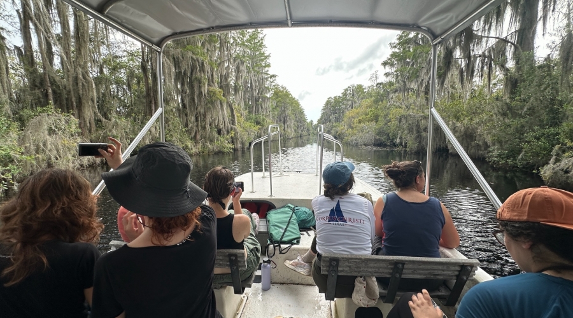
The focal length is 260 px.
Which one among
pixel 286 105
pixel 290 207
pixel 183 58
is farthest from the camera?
pixel 286 105

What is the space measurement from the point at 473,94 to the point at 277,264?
22.5 meters

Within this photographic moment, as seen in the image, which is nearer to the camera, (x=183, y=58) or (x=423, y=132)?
(x=183, y=58)

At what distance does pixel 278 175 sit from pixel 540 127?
14757 mm

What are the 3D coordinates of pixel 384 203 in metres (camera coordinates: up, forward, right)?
(-0.34, 2.02, 0.76)

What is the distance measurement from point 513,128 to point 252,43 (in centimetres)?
3039

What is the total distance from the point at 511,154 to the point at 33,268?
65.4ft

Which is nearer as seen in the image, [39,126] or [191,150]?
[39,126]

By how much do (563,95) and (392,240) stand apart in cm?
1537

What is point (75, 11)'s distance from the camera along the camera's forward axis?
11.0m

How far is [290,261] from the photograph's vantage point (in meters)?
2.52

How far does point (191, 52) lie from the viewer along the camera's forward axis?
56.1 ft

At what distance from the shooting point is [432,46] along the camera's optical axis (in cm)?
253

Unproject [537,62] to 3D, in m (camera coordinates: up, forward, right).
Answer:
(4.75, 12.70, 12.24)

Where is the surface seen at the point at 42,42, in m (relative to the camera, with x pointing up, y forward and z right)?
(4.69, 10.43, -9.80)

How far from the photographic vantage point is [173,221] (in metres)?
1.00

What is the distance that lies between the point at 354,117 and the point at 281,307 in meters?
50.5

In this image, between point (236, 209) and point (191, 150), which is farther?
point (191, 150)

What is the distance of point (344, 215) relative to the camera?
1920 millimetres

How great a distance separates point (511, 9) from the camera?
38.2 ft

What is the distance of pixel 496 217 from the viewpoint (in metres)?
1.00

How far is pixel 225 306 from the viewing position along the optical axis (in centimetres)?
203

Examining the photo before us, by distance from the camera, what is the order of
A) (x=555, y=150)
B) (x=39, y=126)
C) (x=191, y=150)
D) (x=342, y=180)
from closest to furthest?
(x=342, y=180)
(x=39, y=126)
(x=555, y=150)
(x=191, y=150)
